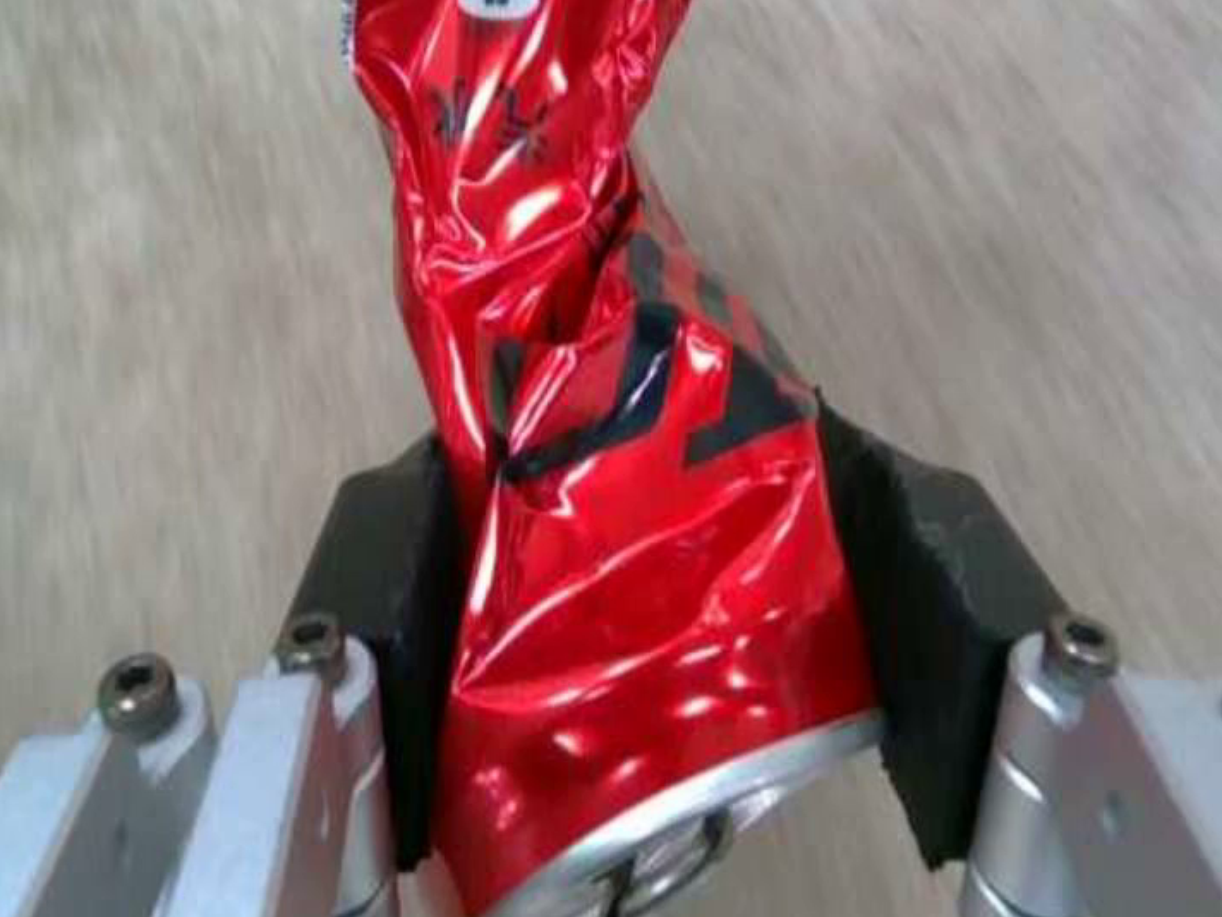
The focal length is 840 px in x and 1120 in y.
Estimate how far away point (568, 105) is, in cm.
10.5
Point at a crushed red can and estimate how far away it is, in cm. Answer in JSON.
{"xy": [663, 668], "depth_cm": 9.1}
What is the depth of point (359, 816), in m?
0.082
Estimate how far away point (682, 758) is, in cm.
8.9
